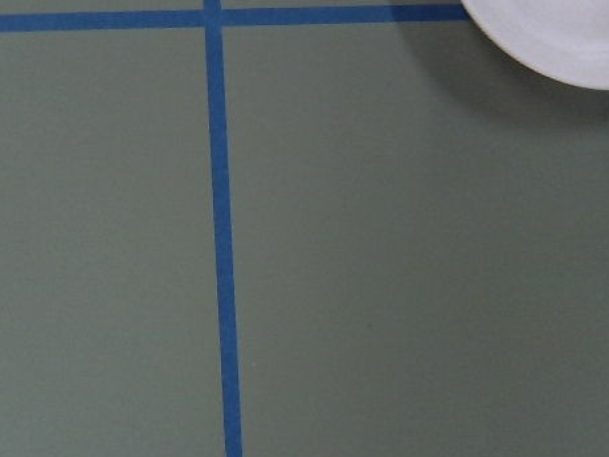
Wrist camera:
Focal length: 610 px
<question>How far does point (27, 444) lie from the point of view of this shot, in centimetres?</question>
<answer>Depth: 32.6 centimetres.</answer>
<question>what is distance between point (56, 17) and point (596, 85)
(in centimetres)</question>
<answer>Close to 29.0 centimetres.</answer>
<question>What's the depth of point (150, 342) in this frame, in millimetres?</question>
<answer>Looks like 329 millimetres.</answer>
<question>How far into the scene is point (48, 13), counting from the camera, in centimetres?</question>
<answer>Depth: 31.8 centimetres.</answer>
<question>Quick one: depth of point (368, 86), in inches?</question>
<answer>Maybe 13.1 inches.</answer>
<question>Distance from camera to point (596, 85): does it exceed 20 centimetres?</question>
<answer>Yes</answer>
